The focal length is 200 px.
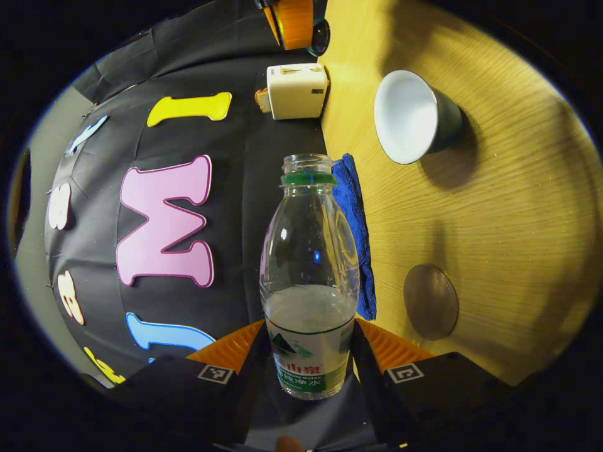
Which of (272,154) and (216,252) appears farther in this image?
(272,154)

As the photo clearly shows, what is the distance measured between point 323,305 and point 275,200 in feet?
1.270

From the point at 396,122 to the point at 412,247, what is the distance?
0.129 meters

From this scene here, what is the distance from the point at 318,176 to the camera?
3.77 inches

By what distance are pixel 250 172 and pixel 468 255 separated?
46.0cm

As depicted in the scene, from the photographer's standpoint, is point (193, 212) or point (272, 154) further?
point (272, 154)

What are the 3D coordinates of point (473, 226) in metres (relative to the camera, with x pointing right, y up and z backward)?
(0.110, 0.000, -0.094)

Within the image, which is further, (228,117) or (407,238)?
(228,117)

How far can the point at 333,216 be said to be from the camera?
0.321 ft

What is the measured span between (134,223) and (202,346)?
0.376 meters

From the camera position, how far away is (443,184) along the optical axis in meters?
0.120

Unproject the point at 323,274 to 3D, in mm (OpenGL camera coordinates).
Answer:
(10, -26, -93)

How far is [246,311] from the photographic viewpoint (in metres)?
0.390

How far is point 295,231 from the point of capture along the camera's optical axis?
9.4 cm

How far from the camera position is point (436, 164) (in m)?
0.122

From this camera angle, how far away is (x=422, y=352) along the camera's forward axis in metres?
0.071

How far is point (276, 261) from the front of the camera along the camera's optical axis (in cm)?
9.6
